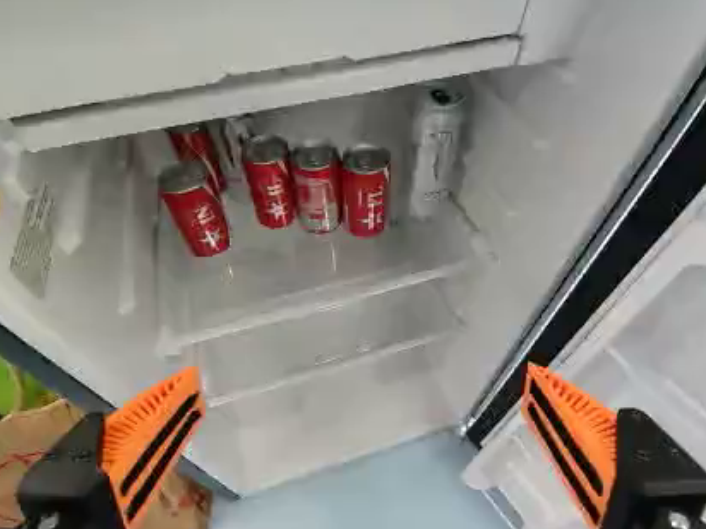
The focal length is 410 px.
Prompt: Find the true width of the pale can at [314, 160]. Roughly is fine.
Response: roughly 5 centimetres

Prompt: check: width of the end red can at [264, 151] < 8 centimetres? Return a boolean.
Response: True

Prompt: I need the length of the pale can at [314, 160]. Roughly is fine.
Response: It's about 11 centimetres long.

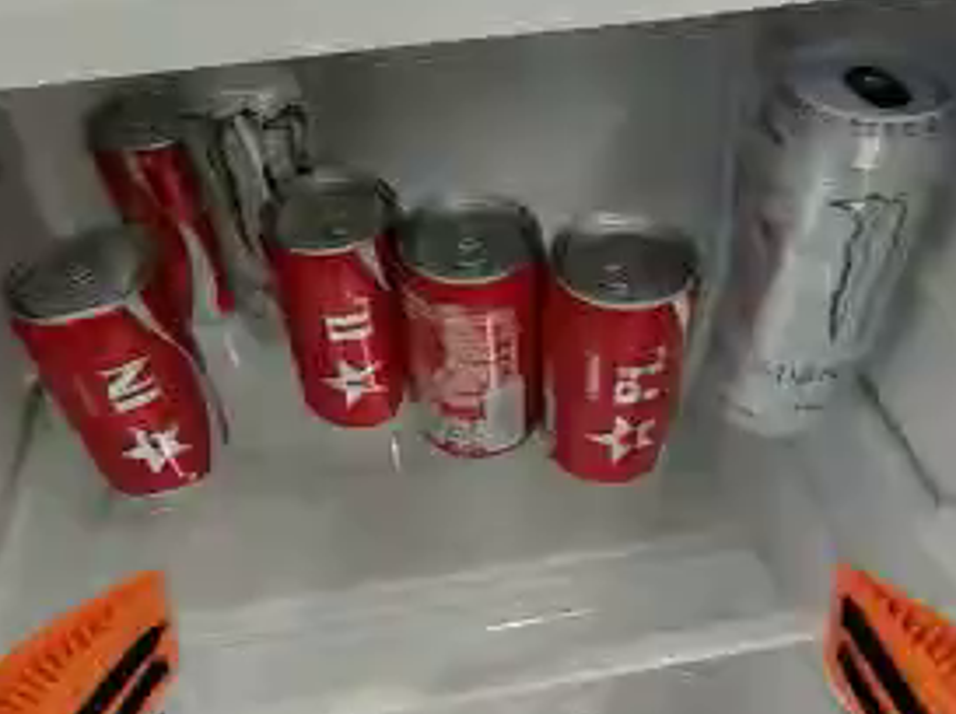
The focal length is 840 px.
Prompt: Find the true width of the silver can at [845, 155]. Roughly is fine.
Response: roughly 6 centimetres

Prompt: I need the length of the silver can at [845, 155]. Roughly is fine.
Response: It's about 16 centimetres long.

